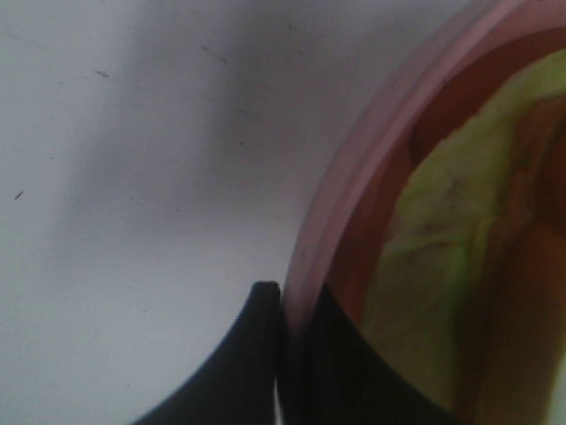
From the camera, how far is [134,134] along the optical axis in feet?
0.603

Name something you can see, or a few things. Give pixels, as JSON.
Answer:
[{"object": "plate", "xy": [335, 195]}, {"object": "sandwich", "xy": [457, 267]}]

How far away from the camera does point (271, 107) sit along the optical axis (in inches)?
7.87

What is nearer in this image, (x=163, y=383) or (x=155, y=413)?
(x=155, y=413)

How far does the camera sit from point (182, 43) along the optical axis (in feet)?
0.588

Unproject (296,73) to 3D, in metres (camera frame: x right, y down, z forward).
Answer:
(0.006, -0.059, 0.199)

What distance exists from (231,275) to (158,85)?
3.52 inches

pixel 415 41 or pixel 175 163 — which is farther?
pixel 415 41

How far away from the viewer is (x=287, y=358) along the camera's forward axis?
100 mm

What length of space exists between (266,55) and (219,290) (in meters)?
0.106

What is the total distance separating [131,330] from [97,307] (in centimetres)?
1.9

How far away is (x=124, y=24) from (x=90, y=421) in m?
0.170

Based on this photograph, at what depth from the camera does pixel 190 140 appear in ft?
0.631

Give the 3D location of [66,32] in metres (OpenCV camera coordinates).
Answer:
(-0.075, -0.062, 0.165)

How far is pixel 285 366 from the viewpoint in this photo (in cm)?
10.1

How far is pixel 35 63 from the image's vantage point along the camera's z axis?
165 mm

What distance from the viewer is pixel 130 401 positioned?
8.76 inches

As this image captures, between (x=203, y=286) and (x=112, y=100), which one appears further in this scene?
(x=203, y=286)
